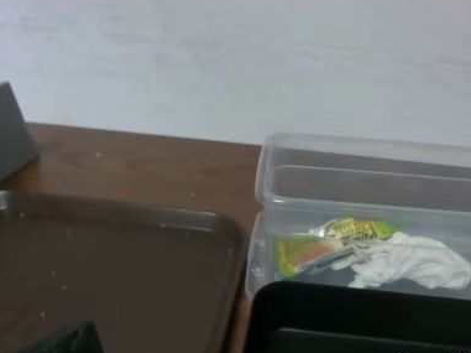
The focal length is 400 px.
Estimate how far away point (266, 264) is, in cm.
35.7
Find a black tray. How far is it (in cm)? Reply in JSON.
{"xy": [328, 330], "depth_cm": 31.2}
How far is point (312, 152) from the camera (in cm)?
38.0
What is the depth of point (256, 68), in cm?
56.5
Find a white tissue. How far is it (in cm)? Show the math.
Pixel: (406, 257)
Endpoints: (344, 259), (466, 261)
Span in pixels = sqrt((466 - 344)^2 + (261 - 259)^2) = 122 px
Real span ≈ 10.0 cm
Depth = focal length * real span / span in pixels = 400 * 10.0 / 122 = 32.8 cm
